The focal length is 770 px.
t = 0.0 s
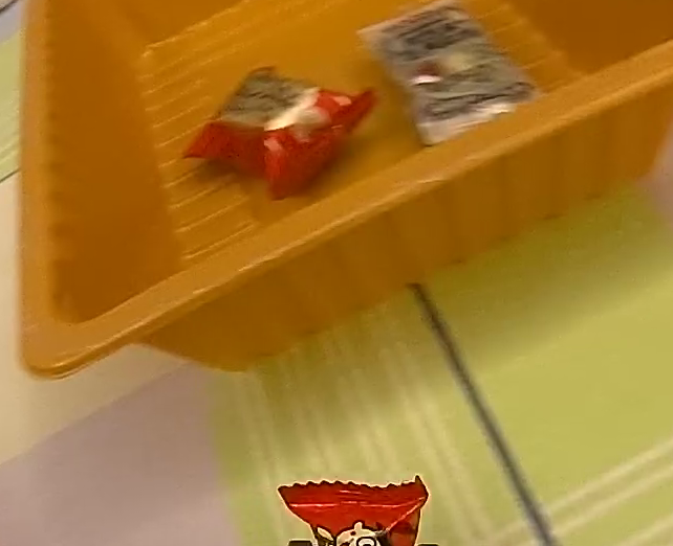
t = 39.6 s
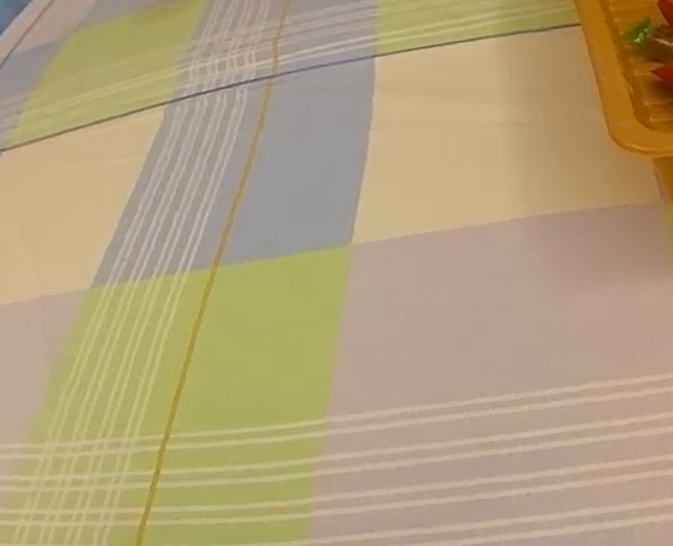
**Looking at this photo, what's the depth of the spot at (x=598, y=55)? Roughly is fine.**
318 mm

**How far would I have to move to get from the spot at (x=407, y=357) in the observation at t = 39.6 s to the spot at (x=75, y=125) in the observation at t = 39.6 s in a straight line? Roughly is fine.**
358 mm

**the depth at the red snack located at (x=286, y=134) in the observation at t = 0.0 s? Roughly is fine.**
260 mm

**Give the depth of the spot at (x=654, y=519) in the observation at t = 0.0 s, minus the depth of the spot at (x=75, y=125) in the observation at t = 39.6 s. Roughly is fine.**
-389 mm

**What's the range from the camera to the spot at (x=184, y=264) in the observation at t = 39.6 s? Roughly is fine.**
404 mm

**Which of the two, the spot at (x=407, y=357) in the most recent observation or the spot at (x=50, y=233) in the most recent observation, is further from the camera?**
the spot at (x=50, y=233) in the most recent observation

